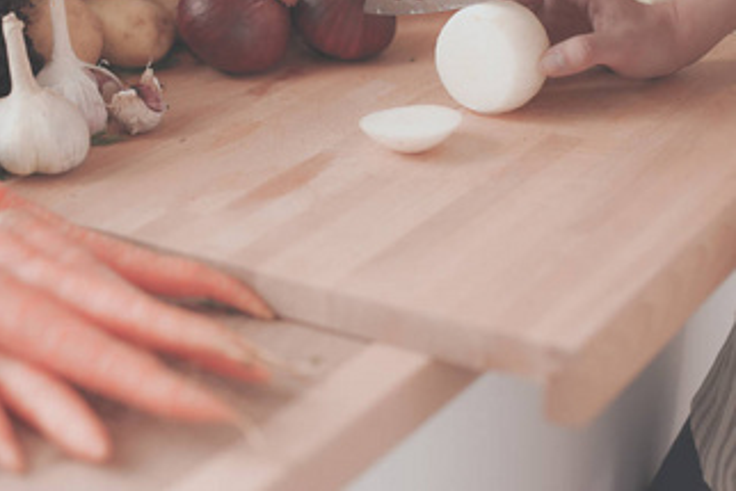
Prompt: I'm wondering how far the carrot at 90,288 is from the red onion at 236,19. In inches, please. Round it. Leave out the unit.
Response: 14

